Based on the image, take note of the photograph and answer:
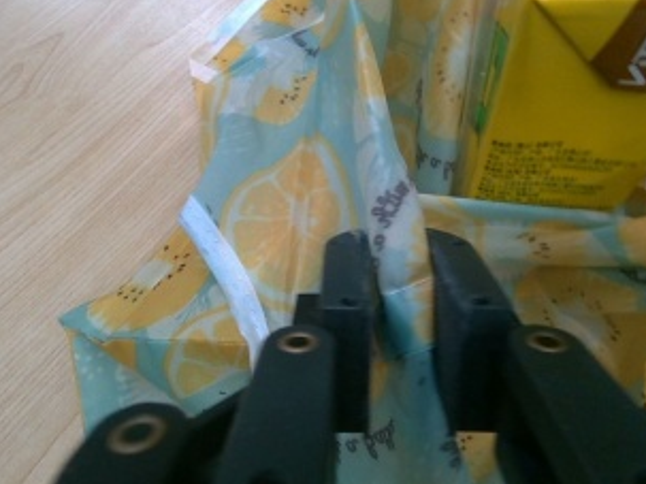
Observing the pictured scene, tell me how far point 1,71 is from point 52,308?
13.9 cm

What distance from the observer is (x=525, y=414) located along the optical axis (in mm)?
60

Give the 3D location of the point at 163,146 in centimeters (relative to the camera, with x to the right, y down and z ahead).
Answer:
(-7.0, -4.2, 20.7)

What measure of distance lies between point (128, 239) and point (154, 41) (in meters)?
0.110

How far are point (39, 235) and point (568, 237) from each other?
201 mm

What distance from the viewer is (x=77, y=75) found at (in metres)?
0.232

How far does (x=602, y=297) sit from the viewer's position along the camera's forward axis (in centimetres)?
15.1

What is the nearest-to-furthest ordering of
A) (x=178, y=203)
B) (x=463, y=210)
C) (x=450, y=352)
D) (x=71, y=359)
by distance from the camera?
(x=450, y=352)
(x=463, y=210)
(x=71, y=359)
(x=178, y=203)

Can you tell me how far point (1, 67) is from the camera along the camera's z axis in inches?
9.52

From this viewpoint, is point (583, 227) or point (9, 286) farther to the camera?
point (9, 286)

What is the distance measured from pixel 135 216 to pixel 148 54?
0.299 ft

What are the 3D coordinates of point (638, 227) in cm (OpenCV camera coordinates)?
(9.7, -0.5, 13.7)

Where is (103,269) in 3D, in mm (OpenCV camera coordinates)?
(-86, 11, 186)

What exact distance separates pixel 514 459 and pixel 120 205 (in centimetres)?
17.9

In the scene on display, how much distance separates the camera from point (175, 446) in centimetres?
5.7

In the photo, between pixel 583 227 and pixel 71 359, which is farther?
pixel 71 359

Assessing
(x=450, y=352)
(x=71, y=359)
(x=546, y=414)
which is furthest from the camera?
(x=71, y=359)

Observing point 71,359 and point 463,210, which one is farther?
point 71,359

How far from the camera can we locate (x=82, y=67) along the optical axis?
9.23 inches

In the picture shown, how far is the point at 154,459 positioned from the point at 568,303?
142 millimetres

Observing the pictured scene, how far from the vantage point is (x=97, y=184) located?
0.203 m

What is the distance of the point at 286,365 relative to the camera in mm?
66

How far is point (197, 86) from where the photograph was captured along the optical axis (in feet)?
0.704
